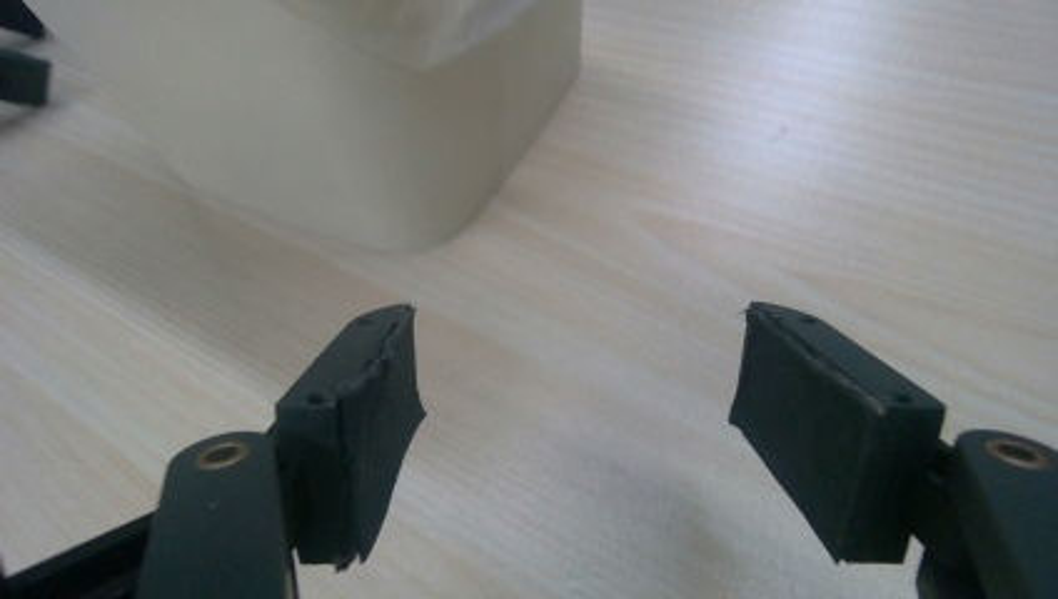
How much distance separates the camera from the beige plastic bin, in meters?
0.148

